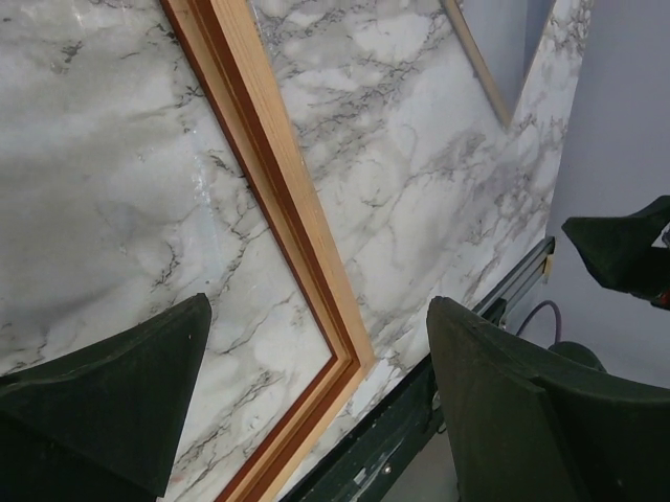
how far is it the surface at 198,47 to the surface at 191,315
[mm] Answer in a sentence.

The actual distance between the surface at 198,47 and the surface at 191,315 is close to 98 mm.

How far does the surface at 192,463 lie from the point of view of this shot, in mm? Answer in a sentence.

The camera sees the surface at 192,463 at a depth of 215 mm.

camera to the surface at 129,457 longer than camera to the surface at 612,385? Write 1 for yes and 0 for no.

1

